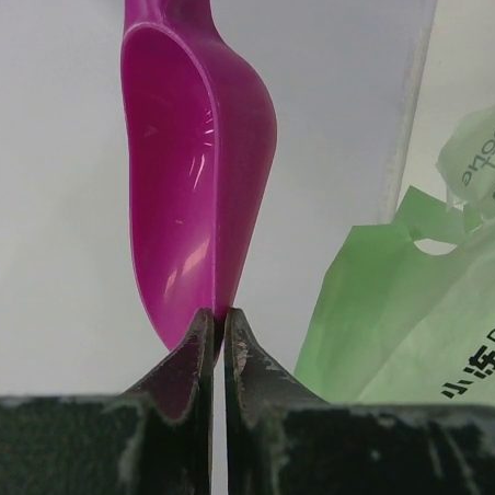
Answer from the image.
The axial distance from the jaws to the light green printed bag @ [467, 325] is 0.5 inches.
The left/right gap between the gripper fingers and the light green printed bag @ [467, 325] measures 4.1 inches right.
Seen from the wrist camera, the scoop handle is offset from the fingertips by 0.6 inches left.
